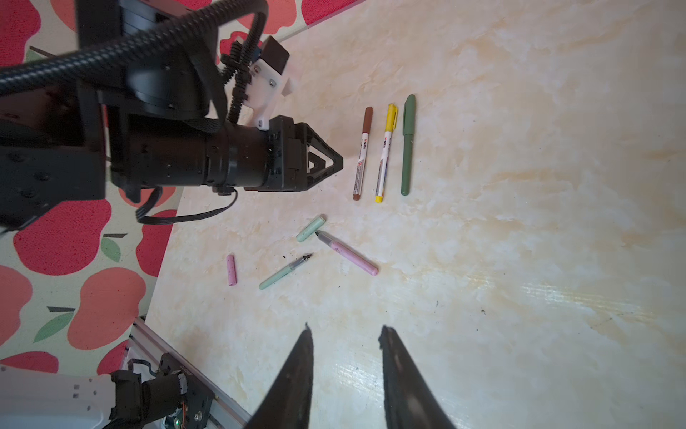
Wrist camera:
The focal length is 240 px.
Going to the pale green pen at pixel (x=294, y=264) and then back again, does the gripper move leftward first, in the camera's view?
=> yes
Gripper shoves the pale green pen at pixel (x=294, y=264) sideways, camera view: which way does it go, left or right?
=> left
